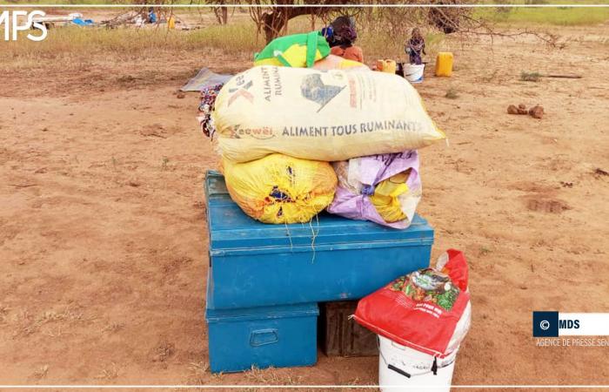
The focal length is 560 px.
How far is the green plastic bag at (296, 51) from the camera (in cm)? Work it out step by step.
Edge pixels: (254, 58), (330, 46)
Actual span ≈ 37.4 cm
Span in pixels = √((330 - 254)² + (58 - 46)²) = 77 px
Depth = focal length · actual span / span in pixels = 560 · 37.4 / 77 = 272.0 cm
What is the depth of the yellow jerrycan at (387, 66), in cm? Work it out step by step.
Edge pixels: (376, 64), (396, 67)
Actual span ≈ 33.6 cm
Span in pixels = √((396 - 376)² + (67 - 64)²) = 20 px
Depth = focal length · actual span / span in pixels = 560 · 33.6 / 20 = 940.8 cm
